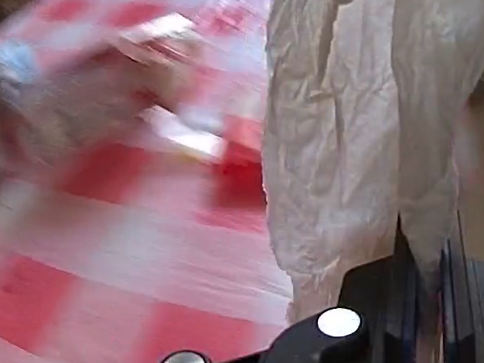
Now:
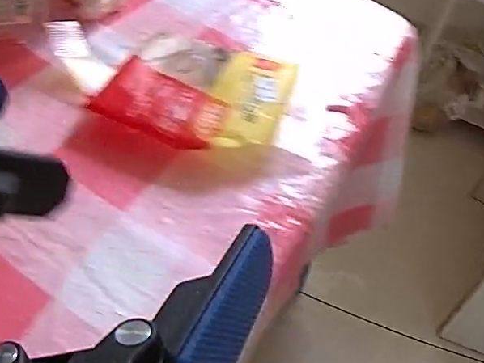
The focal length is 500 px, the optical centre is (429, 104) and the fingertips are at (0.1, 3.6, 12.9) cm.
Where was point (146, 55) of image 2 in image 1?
[242, 112]
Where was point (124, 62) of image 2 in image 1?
[226, 125]
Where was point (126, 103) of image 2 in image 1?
[254, 155]
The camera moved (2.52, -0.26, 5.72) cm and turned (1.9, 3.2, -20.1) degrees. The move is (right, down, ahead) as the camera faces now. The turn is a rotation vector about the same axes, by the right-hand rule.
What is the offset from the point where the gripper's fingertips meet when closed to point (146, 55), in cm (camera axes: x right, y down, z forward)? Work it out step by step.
In image 1: (242, 112)
Lens distortion: too large to triangulate
Estimated depth ≈ 26.3 cm
Right of the camera ≈ -16.9 cm
Down from the camera ≈ -2.9 cm
Offset = (right, down, depth) − fingertips = (-16.9, -2.9, 26.3) − (0.1, 3.6, 12.9) = (-17.0, -6.5, 13.4) cm
Between the fingers? no
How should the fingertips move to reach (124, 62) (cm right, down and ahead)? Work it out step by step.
In image 1: (226, 125)
Lens distortion: too large to triangulate
Estimated depth ≈ 24.6 cm
Right of the camera ≈ -17.4 cm
Down from the camera ≈ -2.4 cm
Offset = (right, down, depth) − fingertips = (-17.4, -2.4, 24.6) − (0.1, 3.6, 12.9) = (-17.5, -6.0, 11.7) cm
Between the fingers? no
